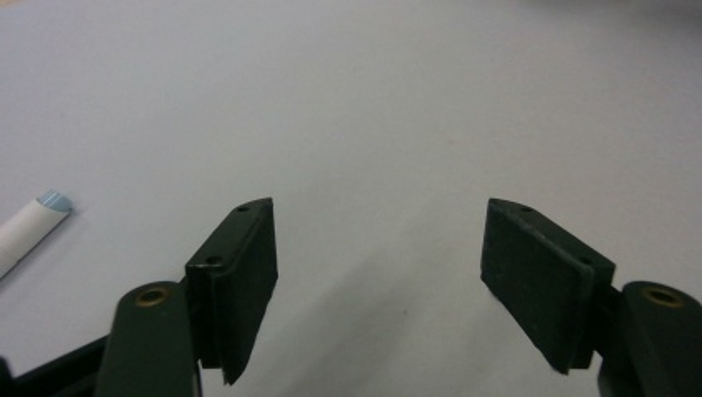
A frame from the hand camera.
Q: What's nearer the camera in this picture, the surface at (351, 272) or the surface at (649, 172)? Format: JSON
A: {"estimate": "surface at (351, 272)"}
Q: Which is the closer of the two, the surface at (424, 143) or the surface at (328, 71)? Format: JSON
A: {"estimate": "surface at (424, 143)"}
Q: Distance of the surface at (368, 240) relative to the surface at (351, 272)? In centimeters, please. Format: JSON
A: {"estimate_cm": 1.6}
